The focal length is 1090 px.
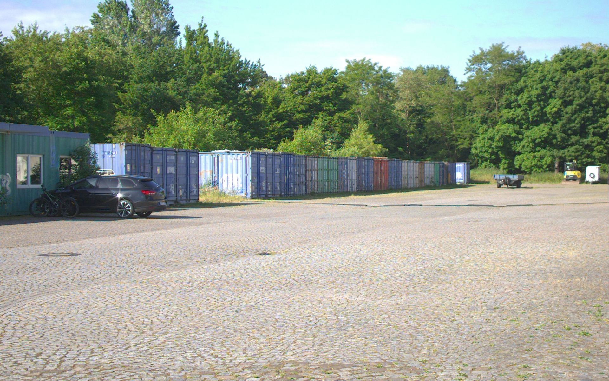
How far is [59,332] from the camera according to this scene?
34.1ft

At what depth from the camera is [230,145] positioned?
6974cm

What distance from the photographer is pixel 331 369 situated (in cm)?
828

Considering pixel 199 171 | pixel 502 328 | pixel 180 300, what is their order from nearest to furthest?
1. pixel 502 328
2. pixel 180 300
3. pixel 199 171

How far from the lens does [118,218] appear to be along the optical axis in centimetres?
3532

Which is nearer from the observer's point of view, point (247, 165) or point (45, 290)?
point (45, 290)

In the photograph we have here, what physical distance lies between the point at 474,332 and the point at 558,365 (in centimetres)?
147

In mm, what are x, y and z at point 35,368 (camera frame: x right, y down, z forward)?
(-2089, 1415, 8503)

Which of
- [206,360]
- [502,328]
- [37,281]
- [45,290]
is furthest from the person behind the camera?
[37,281]

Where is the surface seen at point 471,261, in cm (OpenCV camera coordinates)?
(273, 120, 1757)

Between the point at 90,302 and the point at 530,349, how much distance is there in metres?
5.81

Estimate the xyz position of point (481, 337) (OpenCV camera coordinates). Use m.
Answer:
(1.61, 1.33, 9.73)

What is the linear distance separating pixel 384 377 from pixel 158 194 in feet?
94.0

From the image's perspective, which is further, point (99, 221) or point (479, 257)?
point (99, 221)

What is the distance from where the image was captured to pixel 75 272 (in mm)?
16972

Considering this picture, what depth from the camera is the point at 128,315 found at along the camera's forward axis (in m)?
11.5

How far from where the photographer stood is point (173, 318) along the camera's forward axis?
11.2 meters

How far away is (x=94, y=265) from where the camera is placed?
1824 cm

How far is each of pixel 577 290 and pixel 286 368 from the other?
18.0 ft

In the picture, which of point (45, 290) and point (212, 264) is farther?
point (212, 264)

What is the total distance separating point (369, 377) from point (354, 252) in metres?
12.8

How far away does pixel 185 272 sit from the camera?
17.5m

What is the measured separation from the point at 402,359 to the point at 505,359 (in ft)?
2.70
